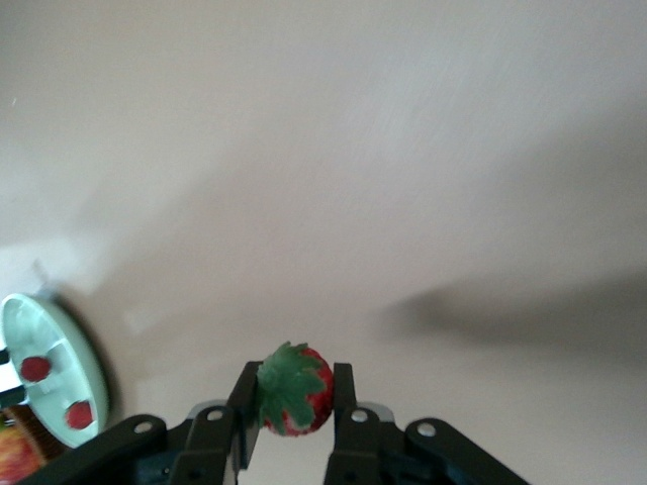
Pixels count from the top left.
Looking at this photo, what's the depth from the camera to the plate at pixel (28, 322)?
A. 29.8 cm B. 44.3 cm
B
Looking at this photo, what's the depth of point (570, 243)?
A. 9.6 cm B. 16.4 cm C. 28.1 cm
B
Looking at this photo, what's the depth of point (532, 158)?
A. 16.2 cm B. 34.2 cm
A
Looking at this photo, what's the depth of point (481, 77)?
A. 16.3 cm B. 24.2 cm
A
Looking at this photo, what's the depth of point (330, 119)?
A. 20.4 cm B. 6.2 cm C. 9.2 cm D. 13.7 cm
A
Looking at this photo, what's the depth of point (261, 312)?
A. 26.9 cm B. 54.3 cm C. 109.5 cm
A
